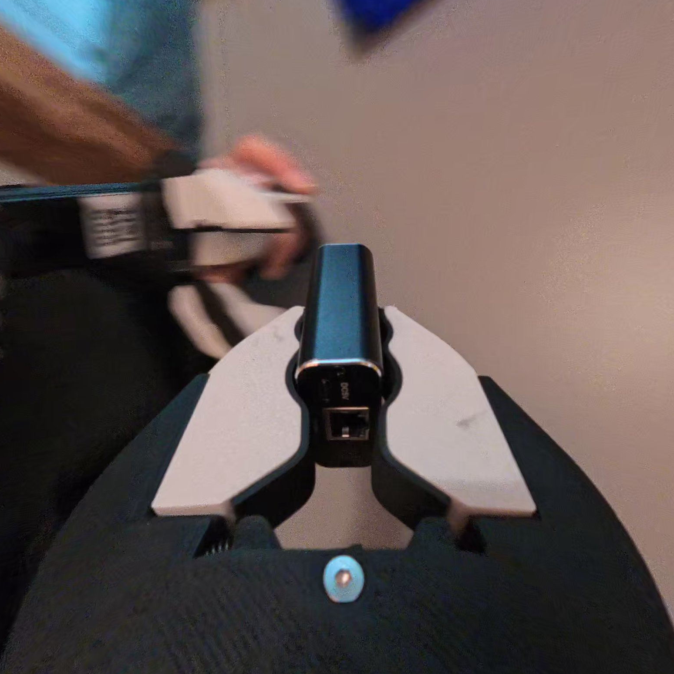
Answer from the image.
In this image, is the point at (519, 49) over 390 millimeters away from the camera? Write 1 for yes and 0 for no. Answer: 0
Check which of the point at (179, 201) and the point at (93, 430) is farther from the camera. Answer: point at (93, 430)
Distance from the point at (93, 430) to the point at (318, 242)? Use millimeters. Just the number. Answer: 251
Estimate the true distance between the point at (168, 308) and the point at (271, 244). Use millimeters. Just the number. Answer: 224
